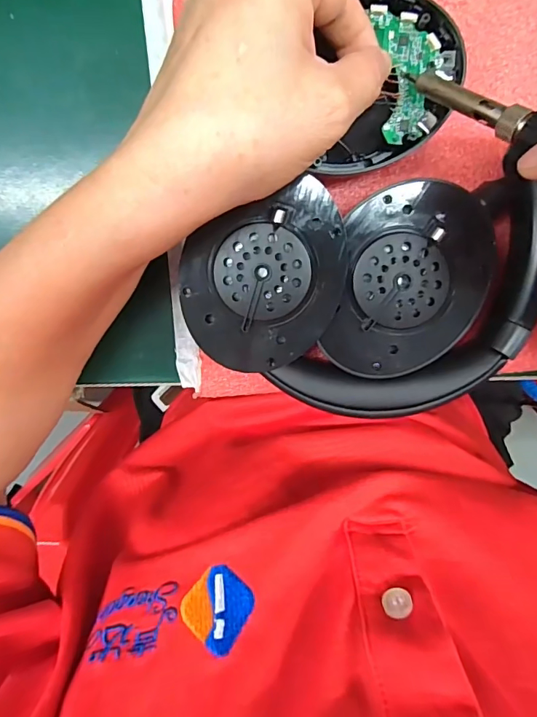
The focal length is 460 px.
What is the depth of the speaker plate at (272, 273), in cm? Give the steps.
Endpoints: (262, 200), (262, 374)
Physical span ≈ 7.5 cm
Apparent span = 374 - 200 = 174 px
Depth = focal length × physical span / apparent span = 460 × 7.5 / 174 = 19.8 cm
